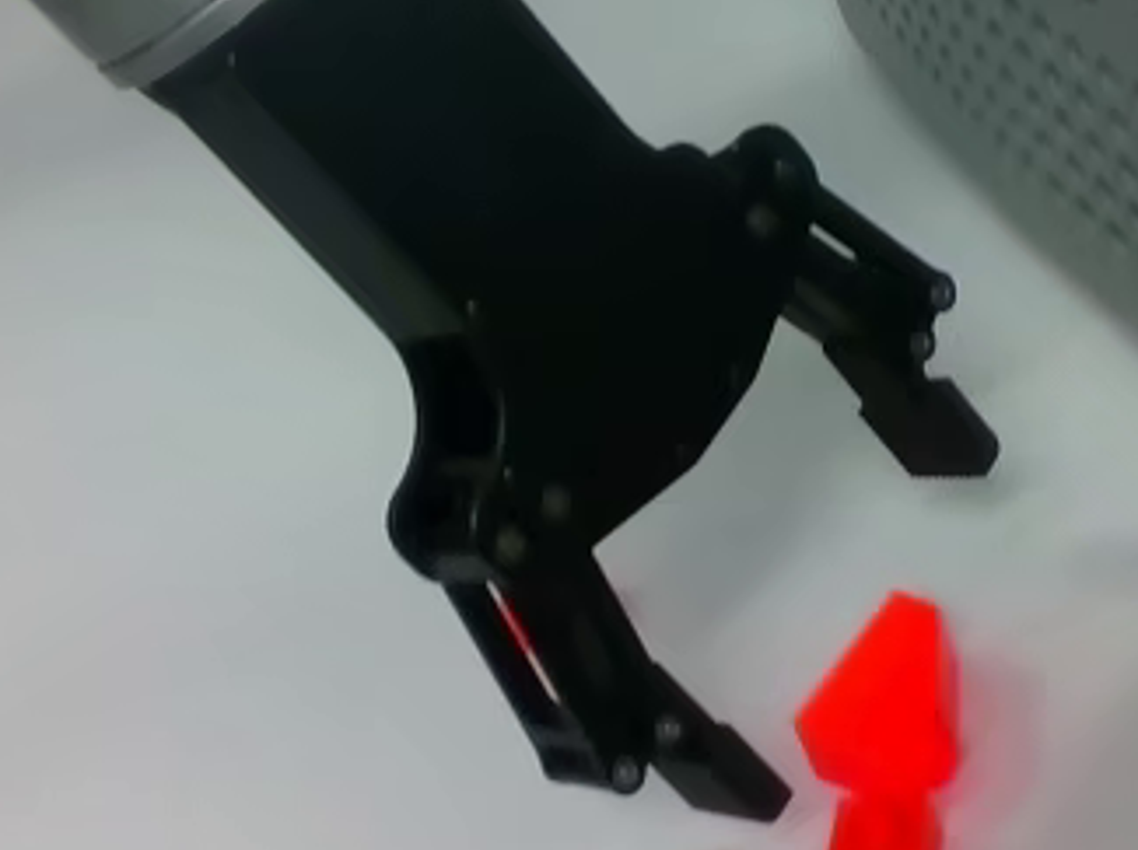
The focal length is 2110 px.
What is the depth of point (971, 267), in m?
0.45
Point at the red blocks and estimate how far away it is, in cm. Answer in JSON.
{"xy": [880, 697], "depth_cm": 34.9}
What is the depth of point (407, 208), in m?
0.28
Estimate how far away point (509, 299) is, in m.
0.29
